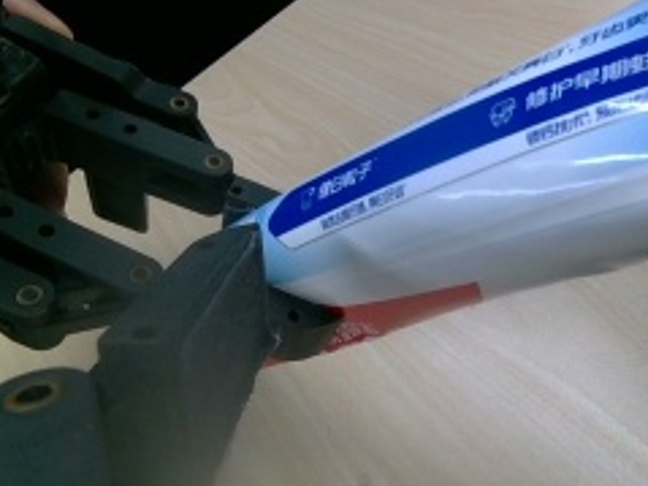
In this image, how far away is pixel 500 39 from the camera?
37.2 centimetres

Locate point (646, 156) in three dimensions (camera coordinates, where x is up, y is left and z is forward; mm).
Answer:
(12, -46, 79)

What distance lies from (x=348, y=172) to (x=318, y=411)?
0.171 m

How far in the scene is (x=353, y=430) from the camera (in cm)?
24.9

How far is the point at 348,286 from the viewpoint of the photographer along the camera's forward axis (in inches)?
4.89

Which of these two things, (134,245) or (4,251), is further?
(134,245)

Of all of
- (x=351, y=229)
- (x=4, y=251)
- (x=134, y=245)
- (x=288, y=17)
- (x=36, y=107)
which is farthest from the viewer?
(x=288, y=17)

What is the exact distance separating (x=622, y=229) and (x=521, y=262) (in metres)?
0.018

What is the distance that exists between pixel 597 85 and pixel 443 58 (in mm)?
323

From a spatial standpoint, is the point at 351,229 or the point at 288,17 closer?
the point at 351,229

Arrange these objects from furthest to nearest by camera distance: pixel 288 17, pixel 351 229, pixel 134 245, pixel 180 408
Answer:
pixel 288 17, pixel 134 245, pixel 351 229, pixel 180 408

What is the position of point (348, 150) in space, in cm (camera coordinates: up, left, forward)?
(5.9, -1.7, 37.4)

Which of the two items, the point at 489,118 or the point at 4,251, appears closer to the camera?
the point at 489,118

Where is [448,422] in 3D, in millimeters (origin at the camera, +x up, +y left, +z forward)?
(-71, -50, 230)

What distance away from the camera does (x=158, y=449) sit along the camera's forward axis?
0.073 meters

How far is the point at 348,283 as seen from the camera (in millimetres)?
123

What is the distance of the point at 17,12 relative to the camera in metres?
0.178

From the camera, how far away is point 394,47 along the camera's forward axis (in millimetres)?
426

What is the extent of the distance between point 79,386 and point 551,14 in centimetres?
38.0

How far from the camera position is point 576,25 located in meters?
0.345

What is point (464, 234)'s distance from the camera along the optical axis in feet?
0.323

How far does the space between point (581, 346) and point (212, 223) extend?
0.819 feet
